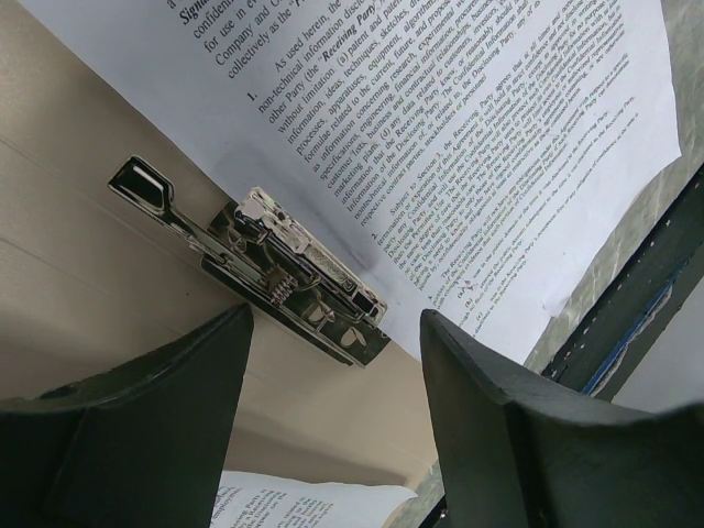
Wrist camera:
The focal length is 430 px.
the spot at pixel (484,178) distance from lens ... 7.6 inches
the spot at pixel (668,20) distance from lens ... 8.9 inches
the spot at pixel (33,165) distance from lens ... 4.2 inches
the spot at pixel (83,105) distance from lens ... 4.2 inches
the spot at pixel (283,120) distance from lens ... 5.3 inches
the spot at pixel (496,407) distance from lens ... 2.9 inches
